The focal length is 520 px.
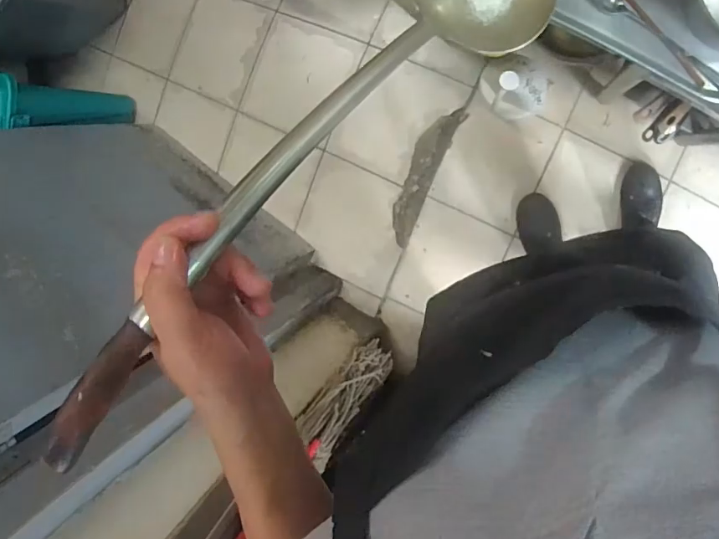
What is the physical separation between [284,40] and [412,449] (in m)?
1.294

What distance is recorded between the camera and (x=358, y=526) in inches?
9.51

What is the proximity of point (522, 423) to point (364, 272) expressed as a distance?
1.151 m

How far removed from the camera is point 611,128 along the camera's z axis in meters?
1.093

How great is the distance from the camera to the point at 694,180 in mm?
1056

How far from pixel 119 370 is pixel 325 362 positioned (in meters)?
0.890

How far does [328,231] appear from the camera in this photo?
1.425 metres

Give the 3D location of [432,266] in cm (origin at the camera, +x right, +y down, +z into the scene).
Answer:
(19.1, -0.8, 133.8)

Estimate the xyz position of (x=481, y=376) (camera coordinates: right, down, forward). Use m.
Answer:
(0.071, 0.064, 0.296)

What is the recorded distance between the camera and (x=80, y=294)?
0.767 meters

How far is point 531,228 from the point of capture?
123.3 centimetres

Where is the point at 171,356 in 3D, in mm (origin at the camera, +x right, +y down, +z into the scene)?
(-108, 49, 276)

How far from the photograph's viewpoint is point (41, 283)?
73.3 cm

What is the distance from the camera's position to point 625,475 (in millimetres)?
185

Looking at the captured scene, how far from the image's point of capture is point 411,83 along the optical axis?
4.120 ft
